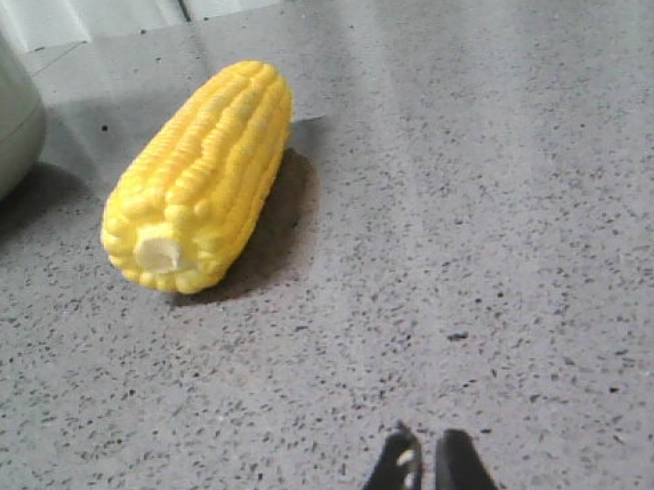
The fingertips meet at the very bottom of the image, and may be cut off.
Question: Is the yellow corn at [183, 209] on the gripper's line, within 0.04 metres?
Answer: no

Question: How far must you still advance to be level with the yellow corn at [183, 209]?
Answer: roughly 12 centimetres

